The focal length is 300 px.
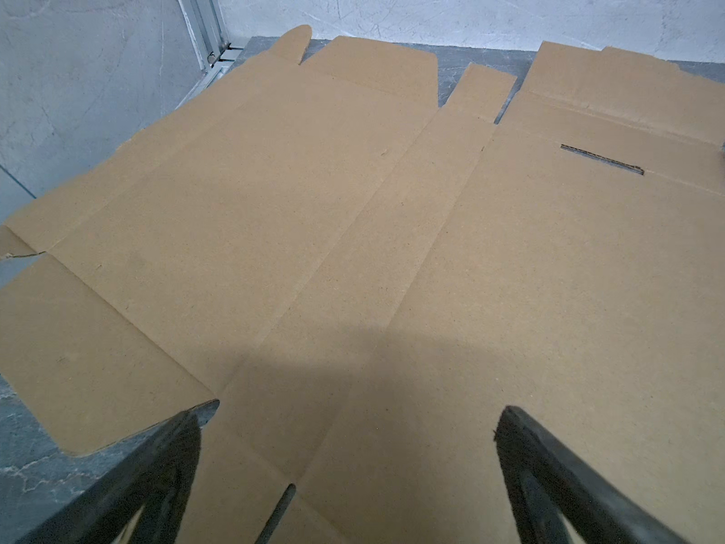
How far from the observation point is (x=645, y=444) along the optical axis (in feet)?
0.46

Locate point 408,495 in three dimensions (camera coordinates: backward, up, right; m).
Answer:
(-0.130, -0.085, 0.019)

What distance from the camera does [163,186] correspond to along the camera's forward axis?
0.711 ft

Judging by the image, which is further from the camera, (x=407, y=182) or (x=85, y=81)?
(x=85, y=81)

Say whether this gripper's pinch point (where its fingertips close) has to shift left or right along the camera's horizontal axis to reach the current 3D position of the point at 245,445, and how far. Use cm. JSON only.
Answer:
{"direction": "left", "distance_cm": 4.7}

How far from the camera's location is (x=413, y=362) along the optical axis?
0.16 metres

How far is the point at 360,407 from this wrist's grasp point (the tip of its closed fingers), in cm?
5.2

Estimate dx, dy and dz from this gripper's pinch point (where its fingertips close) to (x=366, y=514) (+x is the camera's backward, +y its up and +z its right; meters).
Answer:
(-0.031, -0.044, 0.007)

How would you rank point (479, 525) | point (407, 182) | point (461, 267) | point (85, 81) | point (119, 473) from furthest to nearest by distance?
point (85, 81) → point (407, 182) → point (461, 267) → point (479, 525) → point (119, 473)

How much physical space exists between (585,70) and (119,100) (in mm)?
433

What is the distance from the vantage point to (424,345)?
16.2 centimetres

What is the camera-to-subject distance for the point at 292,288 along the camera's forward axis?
0.579 feet

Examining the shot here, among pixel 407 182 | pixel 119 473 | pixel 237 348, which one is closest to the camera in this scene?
pixel 119 473

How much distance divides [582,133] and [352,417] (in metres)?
0.27

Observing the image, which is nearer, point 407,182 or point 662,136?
point 407,182

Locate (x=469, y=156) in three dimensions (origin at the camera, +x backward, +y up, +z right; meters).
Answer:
(-0.235, 0.084, 0.082)

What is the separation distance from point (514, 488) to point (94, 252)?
0.796 feet

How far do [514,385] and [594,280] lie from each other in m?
0.08

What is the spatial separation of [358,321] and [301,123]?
0.580ft

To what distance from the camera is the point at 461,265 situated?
0.608 feet

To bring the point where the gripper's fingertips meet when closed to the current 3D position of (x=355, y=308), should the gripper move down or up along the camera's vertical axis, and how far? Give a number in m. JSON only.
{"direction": "up", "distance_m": 0.028}

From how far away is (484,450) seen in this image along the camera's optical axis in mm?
139

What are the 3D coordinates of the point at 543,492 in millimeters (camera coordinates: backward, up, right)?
(-76, -48, 42)

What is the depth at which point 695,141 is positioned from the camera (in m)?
0.25

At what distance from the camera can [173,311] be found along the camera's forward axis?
16.8 cm

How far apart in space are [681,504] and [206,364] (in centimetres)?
21.2

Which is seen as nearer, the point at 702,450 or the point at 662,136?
the point at 702,450
